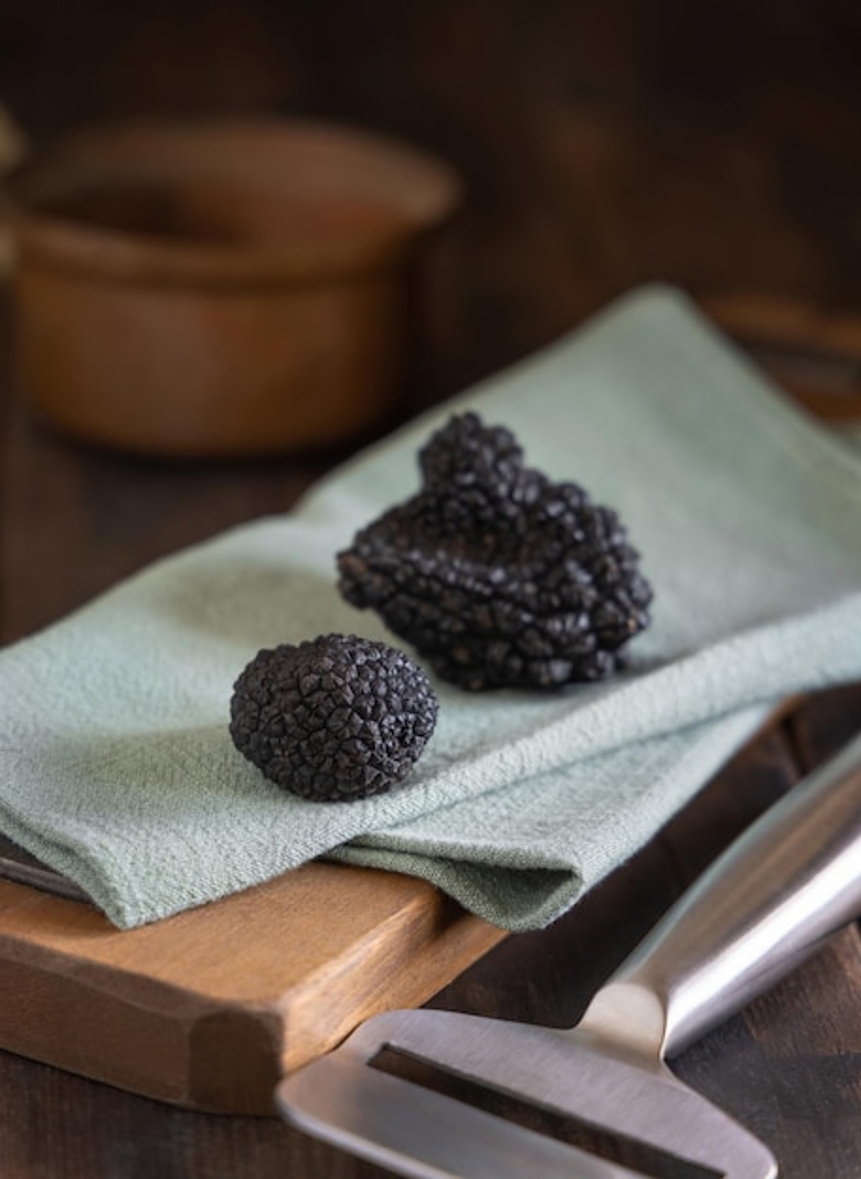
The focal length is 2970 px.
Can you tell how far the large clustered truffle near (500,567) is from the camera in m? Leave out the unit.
0.569
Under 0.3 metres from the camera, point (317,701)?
no
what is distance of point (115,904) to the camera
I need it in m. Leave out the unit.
0.485
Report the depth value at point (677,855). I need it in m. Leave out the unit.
0.557
